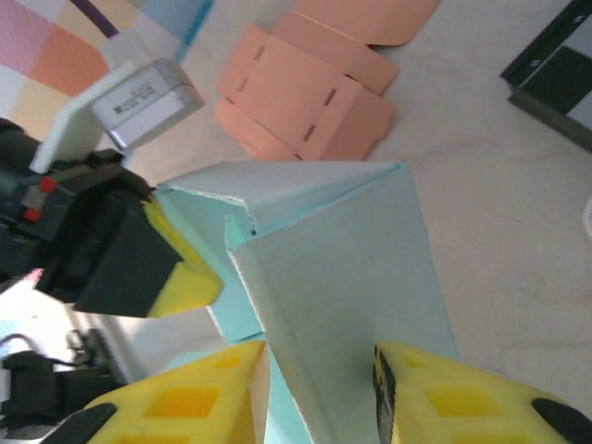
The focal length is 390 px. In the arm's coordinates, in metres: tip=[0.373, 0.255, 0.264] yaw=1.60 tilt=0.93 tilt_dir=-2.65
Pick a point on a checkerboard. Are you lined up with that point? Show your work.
Checkerboard: at (579, 70)
Going straight down, the gripper lands at: (320, 361)
Offset right in the picture ≈ 0.092 m
Offset up in the picture ≈ 0.186 m
Picture right, in the arm's axes = (cos(yaw), sin(yaw)) = (cos(1.60), sin(1.60)) = (-0.029, 1.000)
Picture up, in the arm's axes = (-sin(yaw), cos(yaw)) = (-1.000, -0.029)
Move = offset right × picture right + offset up × picture up = 0.092 × (-0.029, 1.000) + 0.186 × (-1.000, -0.029) = (-0.189, 0.087) m
Goal = tip + move = (0.373, 0.255) + (-0.189, 0.087) = (0.184, 0.342) m
Length of the move = √((-0.189)² + 0.087²) = 0.208 m
Lined up (within 0.02 m)? 0.208 ≥ 0.02, so no
